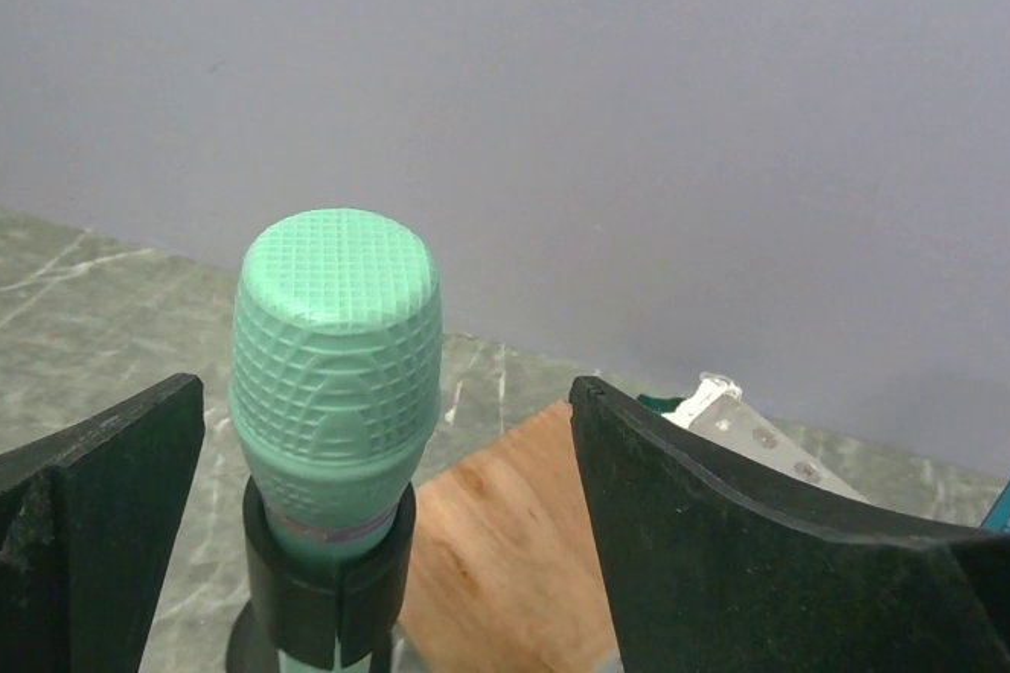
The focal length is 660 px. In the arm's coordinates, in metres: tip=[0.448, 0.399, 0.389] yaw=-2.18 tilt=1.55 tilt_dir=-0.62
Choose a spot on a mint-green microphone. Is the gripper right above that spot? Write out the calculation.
Mint-green microphone: pixel (337, 355)
Going straight down, the gripper lands at: (382, 387)
Gap right in the image ≈ -0.009 m
Gap up in the image ≈ -0.016 m (measured in the arm's xy plane; from this camera angle, the point appears above the landing spot)
Image right, in the arm's axes = (cos(yaw), sin(yaw)) = (cos(-2.18), sin(-2.18)) = (-0.572, -0.820)
Image up, in the arm's axes = (-sin(yaw), cos(yaw)) = (0.820, -0.572)
Move = gap right * image right + gap up * image up = -0.009 * (-0.572, -0.820) + (-0.016) * (0.820, -0.572) = (-0.008, 0.017) m
Target = tip + move = (0.448, 0.399) + (-0.008, 0.017) = (0.440, 0.416) m
Distance to move = sqrt((-0.008)^2 + 0.017^2) = 0.019 m
Lined up (within 0.02 m)? 0.019 < 0.02, so yes
